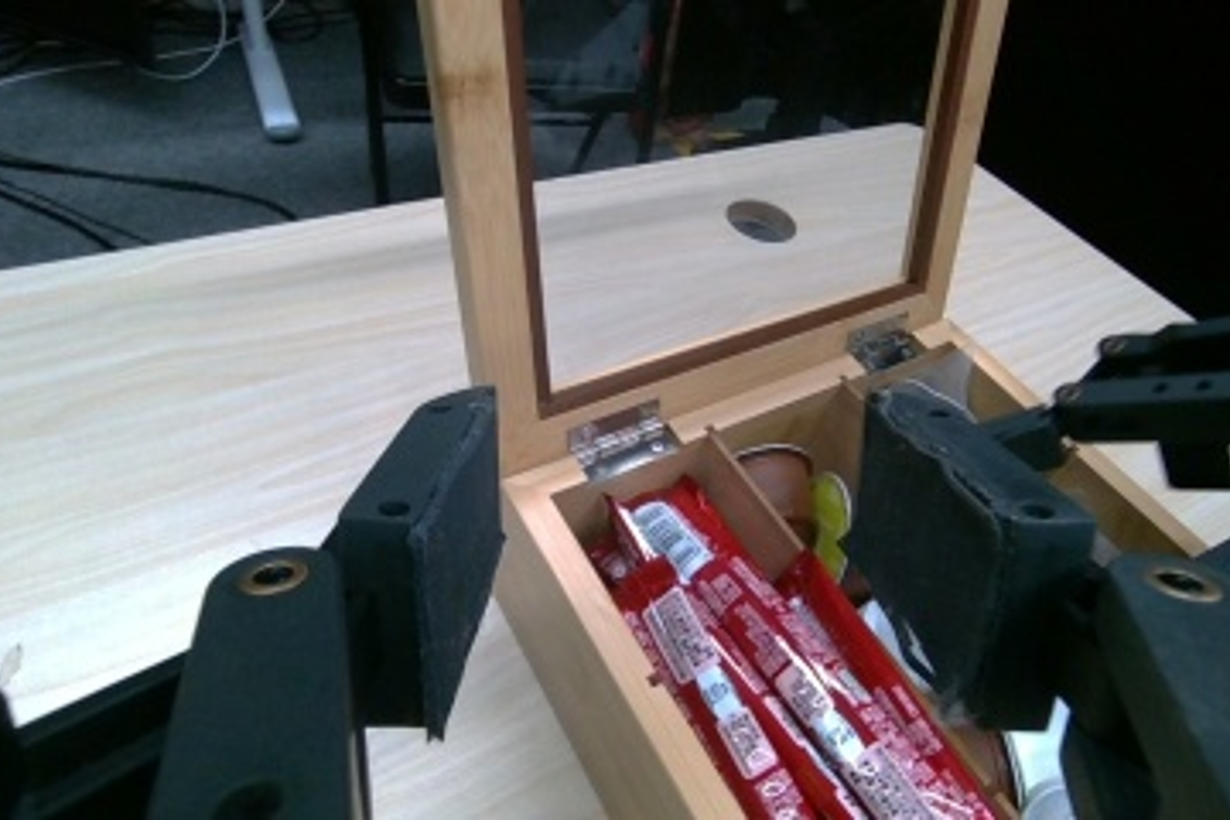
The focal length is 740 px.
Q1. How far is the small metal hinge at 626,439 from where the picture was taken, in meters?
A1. 0.264

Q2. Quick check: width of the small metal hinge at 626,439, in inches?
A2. 0.8

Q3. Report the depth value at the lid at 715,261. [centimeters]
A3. 26.9

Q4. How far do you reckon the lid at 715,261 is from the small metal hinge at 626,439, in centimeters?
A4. 7.2

